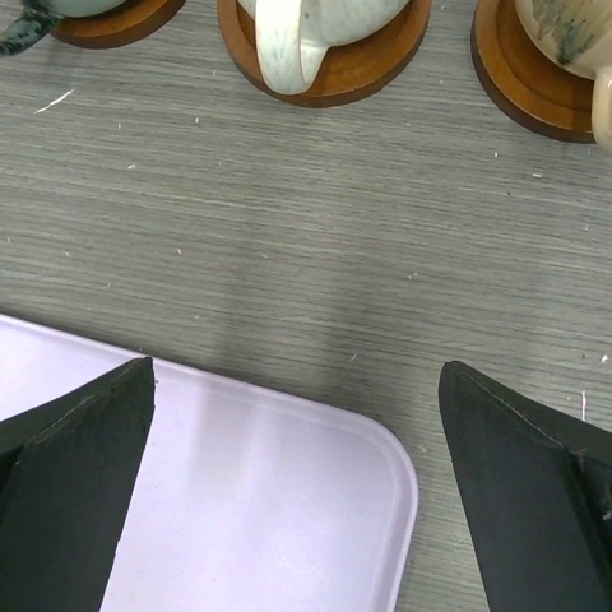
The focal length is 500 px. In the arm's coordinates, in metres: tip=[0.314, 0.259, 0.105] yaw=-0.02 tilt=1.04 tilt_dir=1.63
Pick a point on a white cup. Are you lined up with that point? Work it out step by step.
White cup: at (296, 31)
Where the gripper would land if lowered straight down: (322, 380)
Error right in the image ≈ 0.000 m
Error up in the image ≈ 0.119 m
Image right, in the arm's axes = (cos(yaw), sin(yaw)) = (cos(-0.02), sin(-0.02)) = (1.000, -0.020)
Image up, in the arm's axes = (-sin(yaw), cos(yaw)) = (0.020, 1.000)
Move = error right × image right + error up × image up = 0.000 × (1.000, -0.020) + 0.119 × (0.020, 1.000) = (0.002, 0.119) m
Target = tip + move = (0.314, 0.259) + (0.002, 0.119) = (0.316, 0.378) m
Length of the move = √(0.002² + 0.119²) = 0.119 m
Lined up (within 0.02 m)? 0.119 ≥ 0.02, so no
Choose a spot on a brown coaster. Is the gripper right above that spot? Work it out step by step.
Brown coaster: at (357, 69)
Where the gripper would land if lowered straight down: (322, 380)
Error right in the image ≈ 0.020 m
Error up in the image ≈ 0.149 m
Image right, in the arm's axes = (cos(yaw), sin(yaw)) = (cos(-0.02), sin(-0.02)) = (1.000, -0.020)
Image up, in the arm's axes = (-sin(yaw), cos(yaw)) = (0.020, 1.000)
Move = error right × image right + error up × image up = 0.020 × (1.000, -0.020) + 0.149 × (0.020, 1.000) = (0.023, 0.149) m
Target = tip + move = (0.314, 0.259) + (0.023, 0.149) = (0.337, 0.408) m
Length of the move = √(0.023² + 0.149²) = 0.151 m
Lined up (within 0.02 m)? 0.151 ≥ 0.02, so no
